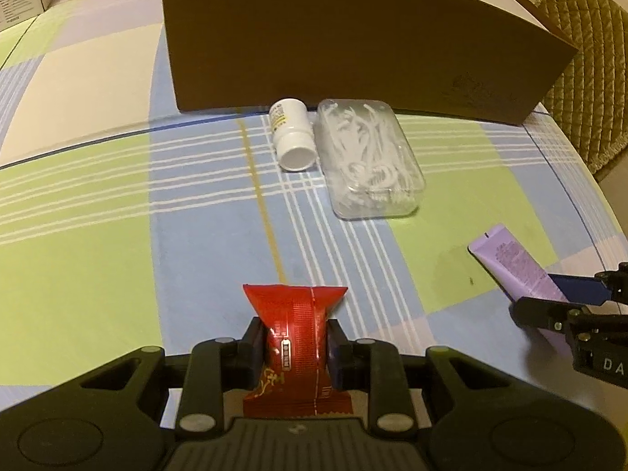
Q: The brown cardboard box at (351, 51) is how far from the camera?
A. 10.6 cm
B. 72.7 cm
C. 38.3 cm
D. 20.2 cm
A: D. 20.2 cm
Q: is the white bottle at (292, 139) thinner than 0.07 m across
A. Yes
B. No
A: A. Yes
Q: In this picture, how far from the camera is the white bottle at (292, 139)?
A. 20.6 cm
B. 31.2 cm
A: A. 20.6 cm
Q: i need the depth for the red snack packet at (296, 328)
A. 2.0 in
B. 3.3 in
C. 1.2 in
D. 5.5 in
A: D. 5.5 in
